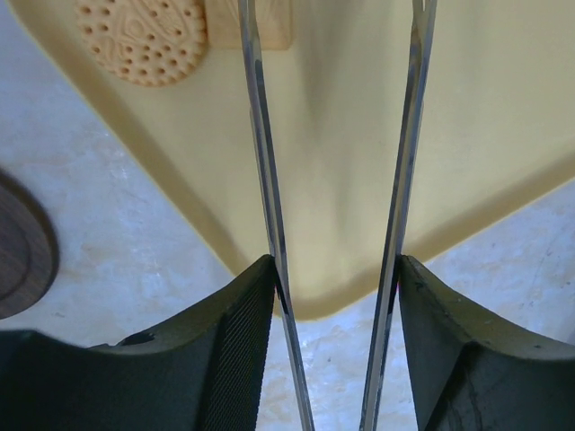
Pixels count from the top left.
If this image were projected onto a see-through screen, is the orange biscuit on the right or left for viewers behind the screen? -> right
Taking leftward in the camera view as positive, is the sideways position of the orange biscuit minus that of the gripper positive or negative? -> positive
